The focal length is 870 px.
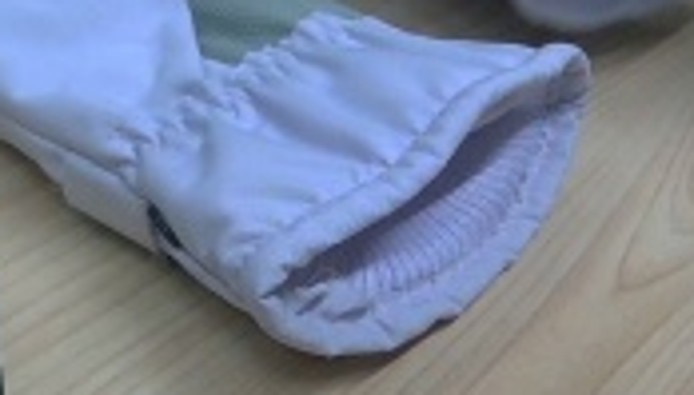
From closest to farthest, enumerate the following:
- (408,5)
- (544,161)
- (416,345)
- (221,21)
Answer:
1. (416,345)
2. (544,161)
3. (221,21)
4. (408,5)

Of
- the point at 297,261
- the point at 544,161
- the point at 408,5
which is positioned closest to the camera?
the point at 297,261

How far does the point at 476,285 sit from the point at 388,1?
0.157m

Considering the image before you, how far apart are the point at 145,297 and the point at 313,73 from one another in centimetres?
6.0

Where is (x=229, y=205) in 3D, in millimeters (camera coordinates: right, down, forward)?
(-21, 2, 159)

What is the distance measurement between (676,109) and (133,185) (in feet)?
0.582

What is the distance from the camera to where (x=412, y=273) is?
17.5cm

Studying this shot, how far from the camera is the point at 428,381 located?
170 millimetres

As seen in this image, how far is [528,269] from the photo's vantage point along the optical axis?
0.666 ft

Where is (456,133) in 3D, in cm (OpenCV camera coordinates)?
(2.2, -1.2, 17.2)

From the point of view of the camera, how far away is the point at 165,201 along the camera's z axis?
0.549 feet

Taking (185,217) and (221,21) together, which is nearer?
(185,217)

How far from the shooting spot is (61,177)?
0.631ft

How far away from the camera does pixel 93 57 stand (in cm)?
19.8

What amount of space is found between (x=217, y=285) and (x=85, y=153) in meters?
0.047

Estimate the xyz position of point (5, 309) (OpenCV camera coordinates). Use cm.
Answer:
(-7.0, 2.3, 17.5)

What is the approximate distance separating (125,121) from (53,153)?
20 mm

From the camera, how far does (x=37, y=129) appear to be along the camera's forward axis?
0.629 feet

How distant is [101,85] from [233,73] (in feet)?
0.095

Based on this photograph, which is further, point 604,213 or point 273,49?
point 604,213

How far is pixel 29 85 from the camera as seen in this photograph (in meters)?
0.193

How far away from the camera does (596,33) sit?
31.6 centimetres

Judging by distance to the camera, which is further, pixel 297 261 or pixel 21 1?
pixel 21 1
